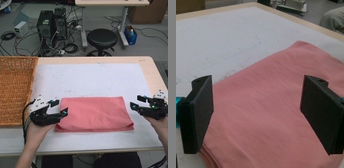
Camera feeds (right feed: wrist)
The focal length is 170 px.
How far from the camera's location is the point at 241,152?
163 mm

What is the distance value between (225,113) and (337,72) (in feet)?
0.74

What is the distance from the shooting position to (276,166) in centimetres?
16.9

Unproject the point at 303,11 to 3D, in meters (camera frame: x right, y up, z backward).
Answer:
(0.738, 1.247, -2.947)

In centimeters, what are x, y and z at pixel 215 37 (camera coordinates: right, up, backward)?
(-10.0, 10.2, -36.4)

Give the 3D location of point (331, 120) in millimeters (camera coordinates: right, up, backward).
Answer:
(31, -16, -77)

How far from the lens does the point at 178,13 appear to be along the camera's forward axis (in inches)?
80.91

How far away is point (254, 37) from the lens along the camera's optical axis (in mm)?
402

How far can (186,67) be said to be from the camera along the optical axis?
0.871 feet

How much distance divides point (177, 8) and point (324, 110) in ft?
7.94

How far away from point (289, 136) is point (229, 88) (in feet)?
0.34

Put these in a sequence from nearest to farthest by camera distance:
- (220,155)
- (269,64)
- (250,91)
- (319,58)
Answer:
(220,155) < (250,91) < (269,64) < (319,58)

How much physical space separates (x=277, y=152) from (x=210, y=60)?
0.19 m

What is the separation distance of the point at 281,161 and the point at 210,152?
0.07 meters

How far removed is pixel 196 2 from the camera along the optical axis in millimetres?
2210

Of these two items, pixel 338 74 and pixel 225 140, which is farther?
pixel 338 74

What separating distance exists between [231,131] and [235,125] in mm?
11

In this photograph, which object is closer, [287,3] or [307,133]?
[307,133]

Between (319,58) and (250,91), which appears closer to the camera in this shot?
(250,91)

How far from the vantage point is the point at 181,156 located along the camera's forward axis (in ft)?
0.52

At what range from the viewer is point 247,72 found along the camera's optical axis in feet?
0.90

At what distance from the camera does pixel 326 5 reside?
3884 millimetres

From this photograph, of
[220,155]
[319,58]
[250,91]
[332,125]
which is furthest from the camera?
[319,58]
